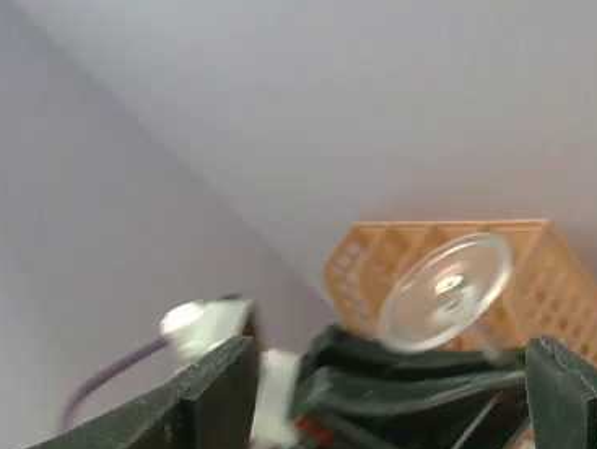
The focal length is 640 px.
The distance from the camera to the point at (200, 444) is 10.6 cm.
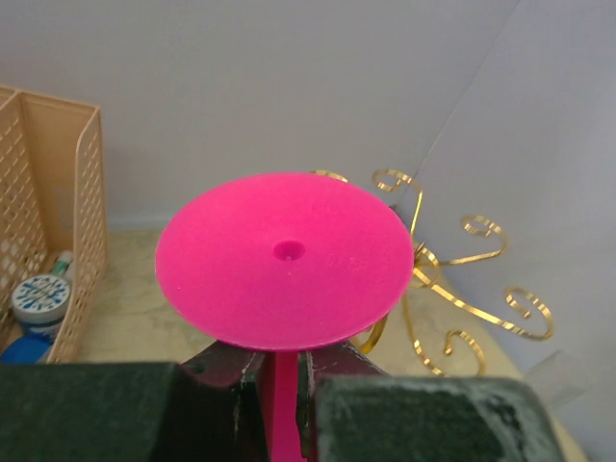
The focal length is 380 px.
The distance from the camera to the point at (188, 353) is 54.5 cm.
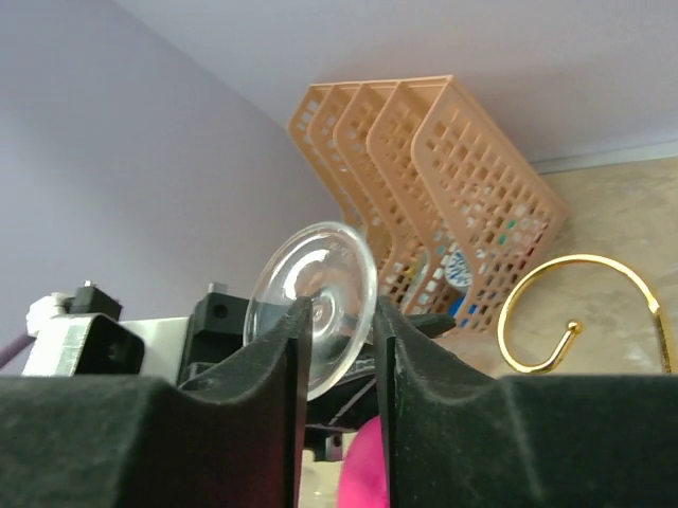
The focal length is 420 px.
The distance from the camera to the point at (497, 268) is 51.3 cm.
